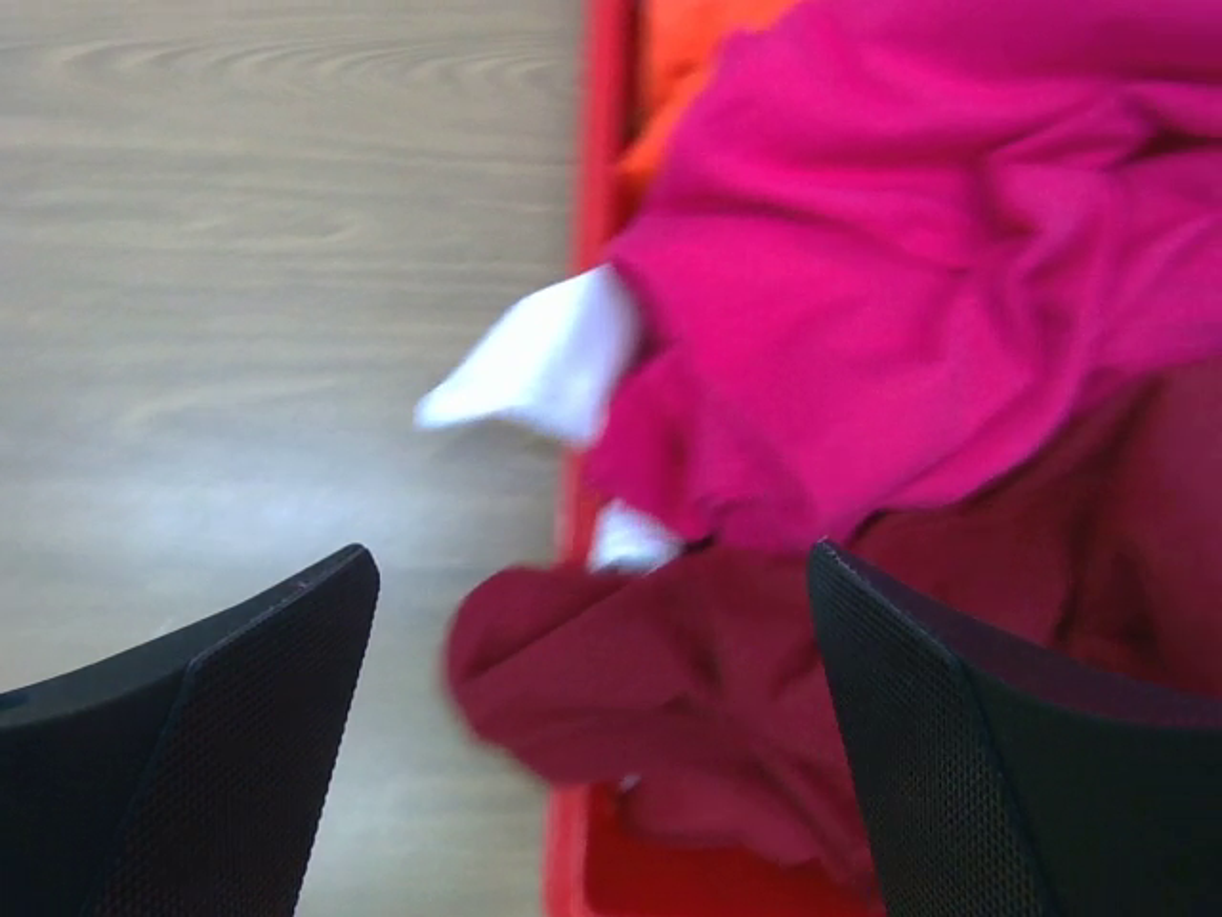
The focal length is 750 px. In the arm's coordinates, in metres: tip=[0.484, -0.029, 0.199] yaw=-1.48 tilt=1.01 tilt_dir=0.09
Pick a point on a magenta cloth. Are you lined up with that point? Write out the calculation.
Magenta cloth: pixel (927, 224)
Where the gripper would land, going straight down: (598, 563)
Offset right in the picture ≈ 0.105 m
Offset up in the picture ≈ 0.104 m
Picture right, in the arm's axes = (cos(yaw), sin(yaw)) = (cos(-1.48), sin(-1.48)) = (0.091, -0.996)
Picture up, in the arm's axes = (-sin(yaw), cos(yaw)) = (0.996, 0.091)
Move = offset right × picture right + offset up × picture up = 0.105 × (0.091, -0.996) + 0.104 × (0.996, 0.091) = (0.113, -0.095) m
Goal = tip + move = (0.484, -0.029) + (0.113, -0.095) = (0.597, -0.124) m
Distance to move = √(0.113² + (-0.095)²) = 0.148 m
Lined up (within 0.02 m)? 0.148 ≥ 0.02, so no
